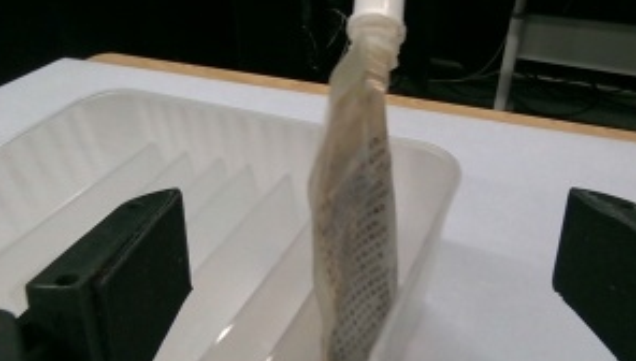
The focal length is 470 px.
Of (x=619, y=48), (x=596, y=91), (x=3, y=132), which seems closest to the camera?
(x=3, y=132)

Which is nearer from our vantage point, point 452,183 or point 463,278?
point 452,183

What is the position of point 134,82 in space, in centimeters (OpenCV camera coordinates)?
(-20.6, -11.0, 53.2)

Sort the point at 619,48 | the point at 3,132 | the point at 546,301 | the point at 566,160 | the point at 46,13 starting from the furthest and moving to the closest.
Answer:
the point at 619,48 → the point at 46,13 → the point at 3,132 → the point at 566,160 → the point at 546,301

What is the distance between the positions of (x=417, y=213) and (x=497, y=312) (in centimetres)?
7.9

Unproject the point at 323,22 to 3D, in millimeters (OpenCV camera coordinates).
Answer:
(23, -630, 1883)

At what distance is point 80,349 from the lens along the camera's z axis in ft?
0.213

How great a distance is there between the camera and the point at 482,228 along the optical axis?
303 millimetres

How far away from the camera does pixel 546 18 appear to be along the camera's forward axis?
148.7 centimetres

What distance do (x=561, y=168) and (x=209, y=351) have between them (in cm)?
29.7

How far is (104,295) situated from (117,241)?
0.037ft

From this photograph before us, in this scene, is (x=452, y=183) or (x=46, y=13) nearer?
(x=452, y=183)

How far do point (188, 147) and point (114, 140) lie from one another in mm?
53

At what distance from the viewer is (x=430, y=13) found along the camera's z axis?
1.635 meters

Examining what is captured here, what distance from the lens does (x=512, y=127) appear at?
404 mm

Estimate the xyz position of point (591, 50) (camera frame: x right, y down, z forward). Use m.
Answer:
(0.880, -0.417, 1.482)

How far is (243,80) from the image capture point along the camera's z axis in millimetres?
560

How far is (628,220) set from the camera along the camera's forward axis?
0.257ft

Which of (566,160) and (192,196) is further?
(566,160)

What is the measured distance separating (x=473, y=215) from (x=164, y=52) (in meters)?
1.362

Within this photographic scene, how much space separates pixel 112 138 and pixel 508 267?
0.258 m

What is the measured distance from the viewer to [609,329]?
82 mm

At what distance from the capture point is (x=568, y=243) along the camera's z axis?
0.093 m
